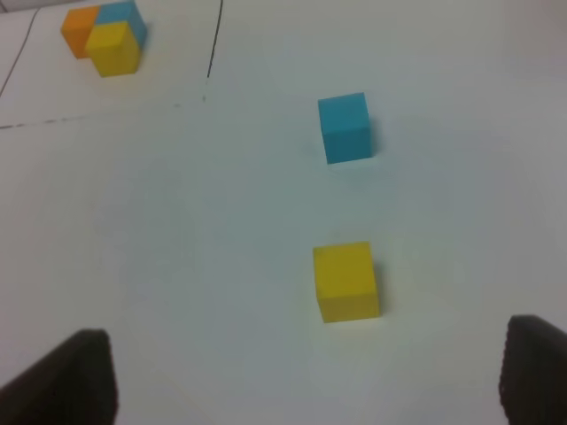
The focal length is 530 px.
[request] If you stretched a string from the spot at 389,299 straight to the yellow cube near 345,280, how long would it be? Answer in a sentence.
[reply] The real-world distance between the spot at 389,299 and the yellow cube near 345,280 is approximately 4.2 cm.
[request] Where in the image do you see a blue cube, and how far from the camera (in centimetres)?
[reply] 345,128, 42.1 cm
